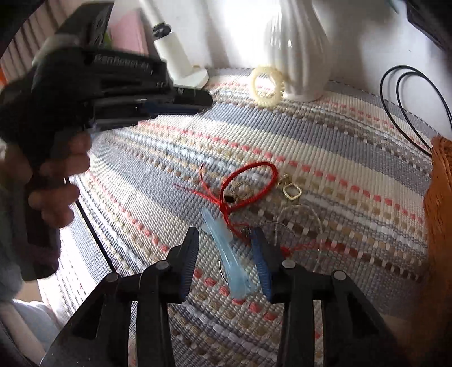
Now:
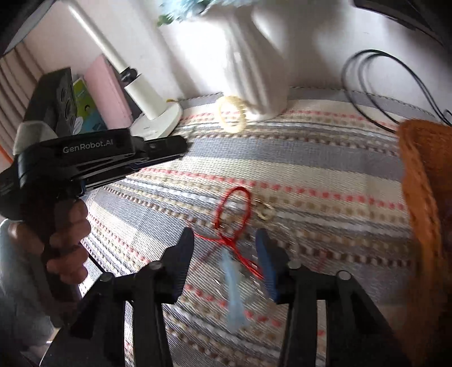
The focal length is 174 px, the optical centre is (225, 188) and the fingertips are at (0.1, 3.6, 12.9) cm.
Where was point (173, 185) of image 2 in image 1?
[188, 145]
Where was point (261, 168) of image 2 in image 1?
[292, 146]
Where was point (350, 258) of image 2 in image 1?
[373, 260]
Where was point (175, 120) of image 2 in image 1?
[199, 84]
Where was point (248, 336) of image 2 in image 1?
[248, 335]
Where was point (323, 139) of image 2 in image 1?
[356, 134]
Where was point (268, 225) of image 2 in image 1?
[292, 206]
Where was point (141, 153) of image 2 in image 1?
[169, 91]
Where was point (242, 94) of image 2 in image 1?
[285, 68]
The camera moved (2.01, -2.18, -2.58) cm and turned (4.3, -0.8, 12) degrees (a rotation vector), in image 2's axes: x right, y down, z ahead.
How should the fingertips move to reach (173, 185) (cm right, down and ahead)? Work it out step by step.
Same point in image 1: (188, 145)
Lens distortion: too large to triangulate
Estimated depth ≈ 23.2 cm
Right of the camera ≈ -7.1 cm
Down from the camera ≈ -0.4 cm
Offset = (right, down, depth) - fingertips = (-7.1, -0.4, 23.2) - (0.1, 3.6, 12.9) = (-7.2, -4.0, 10.3) cm
Between the fingers? no
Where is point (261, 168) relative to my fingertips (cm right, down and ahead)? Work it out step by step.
Same point in image 1: (292, 146)
Lens distortion: too large to triangulate
Estimated depth ≈ 19.3 cm
Right of the camera = (x - centre x) * depth / focal length = (261 - 225) * 19.3 / 174 = 4.0 cm
Down from the camera = (y - centre y) * depth / focal length = (168 - 188) * 19.3 / 174 = -2.2 cm
Offset = (right, down, depth) - fingertips = (4.0, -2.2, 19.3) - (0.1, 3.6, 12.9) = (3.9, -5.8, 6.4) cm
Between the fingers? no
